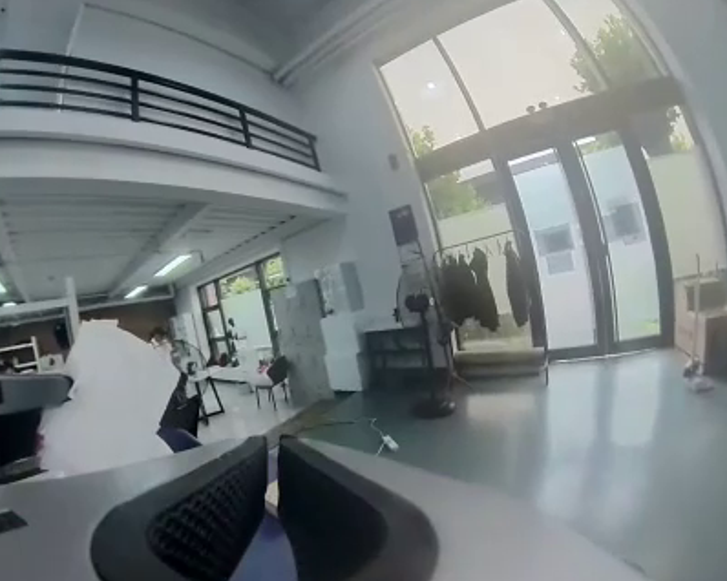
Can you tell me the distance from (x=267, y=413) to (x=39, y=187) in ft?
12.973

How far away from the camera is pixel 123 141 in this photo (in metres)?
1.299

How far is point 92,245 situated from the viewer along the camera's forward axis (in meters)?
2.350

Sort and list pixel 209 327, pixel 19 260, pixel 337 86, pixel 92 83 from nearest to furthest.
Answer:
1. pixel 92 83
2. pixel 19 260
3. pixel 337 86
4. pixel 209 327

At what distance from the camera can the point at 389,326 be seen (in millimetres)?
3807

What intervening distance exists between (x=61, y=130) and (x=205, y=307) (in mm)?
4694

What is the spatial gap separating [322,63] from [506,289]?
410.0 cm

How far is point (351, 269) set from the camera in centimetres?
390.6

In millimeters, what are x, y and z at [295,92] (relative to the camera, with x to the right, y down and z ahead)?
(-959, -3410, 4057)

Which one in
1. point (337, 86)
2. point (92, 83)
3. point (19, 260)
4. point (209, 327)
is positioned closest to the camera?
point (92, 83)

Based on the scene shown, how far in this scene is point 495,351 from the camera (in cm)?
333.6

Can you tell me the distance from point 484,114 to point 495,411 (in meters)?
3.369

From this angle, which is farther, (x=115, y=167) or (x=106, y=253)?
(x=106, y=253)

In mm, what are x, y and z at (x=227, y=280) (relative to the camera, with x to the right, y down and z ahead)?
(-2833, -228, 5304)

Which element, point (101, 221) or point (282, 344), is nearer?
point (101, 221)

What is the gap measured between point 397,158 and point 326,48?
2067 millimetres

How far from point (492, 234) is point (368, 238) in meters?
1.568

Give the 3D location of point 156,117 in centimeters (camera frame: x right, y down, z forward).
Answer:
(-178.6, -167.0, 181.8)

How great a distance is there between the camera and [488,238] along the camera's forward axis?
3.232m

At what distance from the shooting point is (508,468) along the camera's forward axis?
1.723m

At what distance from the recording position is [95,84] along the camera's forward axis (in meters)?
1.307

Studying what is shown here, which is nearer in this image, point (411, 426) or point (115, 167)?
point (115, 167)

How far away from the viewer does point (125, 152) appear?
1.362m
